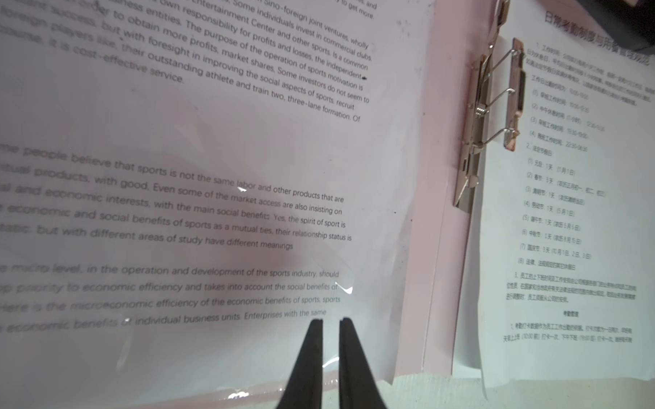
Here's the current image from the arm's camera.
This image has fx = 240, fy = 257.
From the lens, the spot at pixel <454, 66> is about 0.158 meters away.
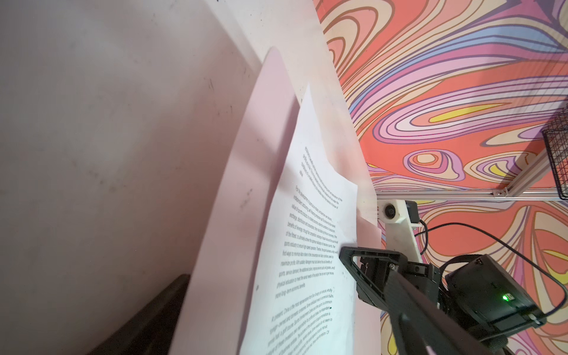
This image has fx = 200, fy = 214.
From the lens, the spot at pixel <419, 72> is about 0.405 meters away.
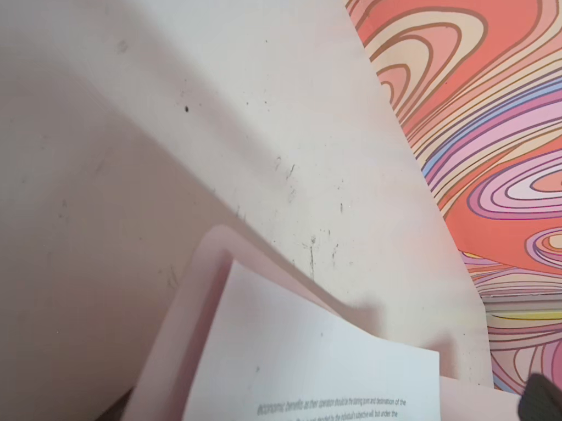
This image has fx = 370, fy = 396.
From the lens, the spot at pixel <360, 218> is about 0.258 meters away.
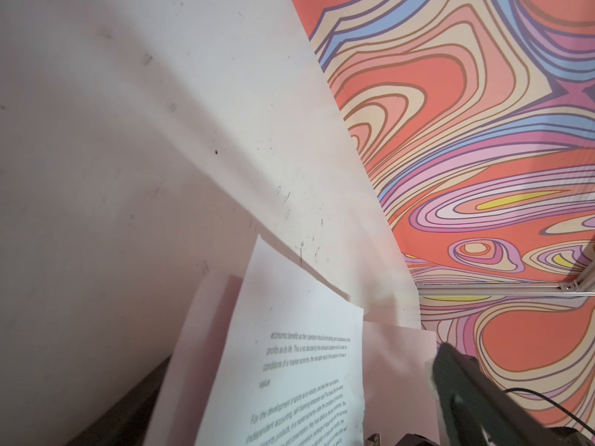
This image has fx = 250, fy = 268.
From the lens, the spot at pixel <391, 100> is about 0.343 meters away.
